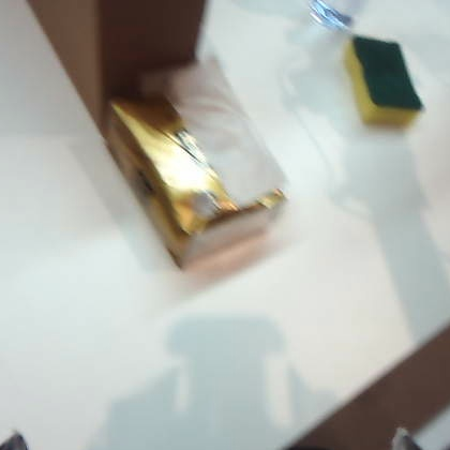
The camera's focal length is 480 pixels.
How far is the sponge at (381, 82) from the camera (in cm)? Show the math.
Actual span ≈ 11.1 cm
Opposite edges: (367, 39), (396, 124)
Span in the image = sqrt((396 - 367)^2 + (124 - 39)^2) = 90 px
Distance from the camera = focal length * actual span / span in the image = 480 * 11.1 / 90 = 59.2 cm
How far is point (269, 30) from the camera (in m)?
0.58
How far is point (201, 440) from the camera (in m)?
0.37
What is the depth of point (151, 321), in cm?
39.8
